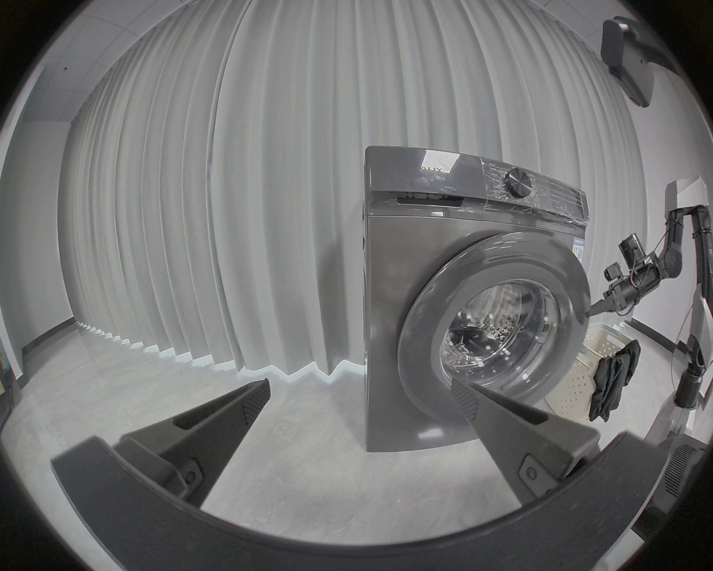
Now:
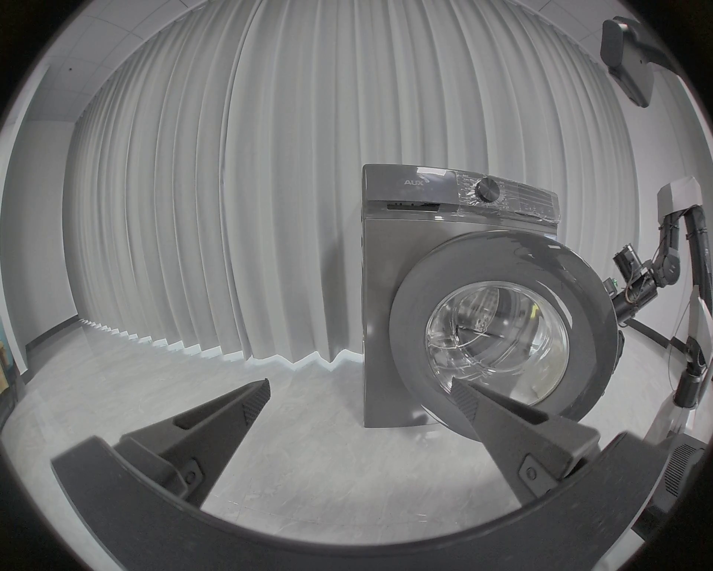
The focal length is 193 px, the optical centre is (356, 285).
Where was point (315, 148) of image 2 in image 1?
[311, 138]
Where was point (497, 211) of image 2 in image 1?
[528, 209]
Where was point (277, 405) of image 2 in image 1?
[270, 424]
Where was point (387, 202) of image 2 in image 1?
[397, 193]
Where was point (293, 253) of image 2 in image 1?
[287, 256]
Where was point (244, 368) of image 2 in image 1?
[236, 380]
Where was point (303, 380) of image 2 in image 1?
[299, 395]
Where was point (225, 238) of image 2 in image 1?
[212, 240]
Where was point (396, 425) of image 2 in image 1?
[401, 449]
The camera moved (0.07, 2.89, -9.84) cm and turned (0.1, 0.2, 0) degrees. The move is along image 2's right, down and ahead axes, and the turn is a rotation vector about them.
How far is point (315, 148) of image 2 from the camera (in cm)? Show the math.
Same point in image 1: (311, 138)
Lens distortion: too large to triangulate
Estimated depth ≈ 70.5 cm
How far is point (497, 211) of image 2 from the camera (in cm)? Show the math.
Same point in image 1: (528, 209)
Lens distortion: too large to triangulate
Estimated depth ≈ 39.5 cm
